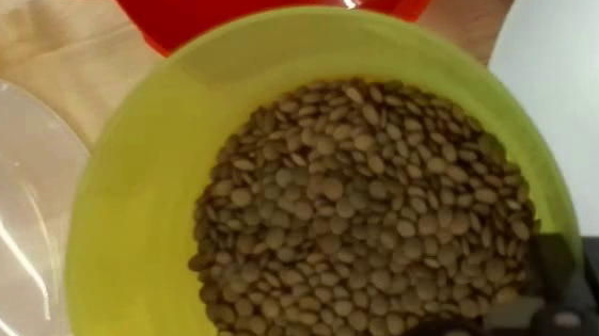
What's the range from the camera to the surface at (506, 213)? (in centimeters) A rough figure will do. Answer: 19 centimeters
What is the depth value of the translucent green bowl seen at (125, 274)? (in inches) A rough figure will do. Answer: 8 inches
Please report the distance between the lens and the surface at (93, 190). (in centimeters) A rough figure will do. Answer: 20 centimeters
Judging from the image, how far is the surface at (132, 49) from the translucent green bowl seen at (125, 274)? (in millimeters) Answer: 217 millimeters
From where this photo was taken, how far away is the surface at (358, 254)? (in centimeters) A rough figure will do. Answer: 20 centimeters
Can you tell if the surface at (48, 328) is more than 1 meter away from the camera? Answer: no
